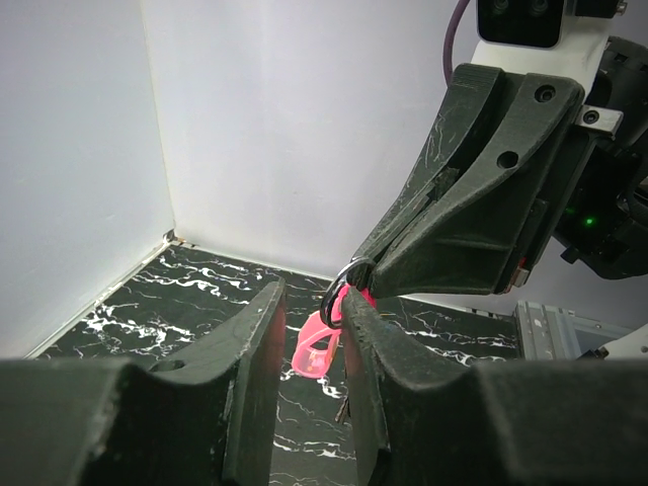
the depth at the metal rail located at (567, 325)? Approximately 27.2 inches.
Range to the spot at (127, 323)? The depth is 26.0 inches.
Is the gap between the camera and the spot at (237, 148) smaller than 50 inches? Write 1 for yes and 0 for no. 1
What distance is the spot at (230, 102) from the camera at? About 28.2 inches.
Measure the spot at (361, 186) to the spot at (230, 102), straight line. Roughly 11.1 inches.
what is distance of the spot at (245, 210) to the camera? 32.5 inches from the camera.
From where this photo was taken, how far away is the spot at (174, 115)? Looks like 30.4 inches.
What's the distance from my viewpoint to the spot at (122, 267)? Estimated at 30.8 inches.
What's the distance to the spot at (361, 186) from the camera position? About 28.0 inches.
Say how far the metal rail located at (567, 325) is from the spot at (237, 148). Approximately 26.7 inches.
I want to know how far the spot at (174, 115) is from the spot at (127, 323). Straight line: 15.8 inches.
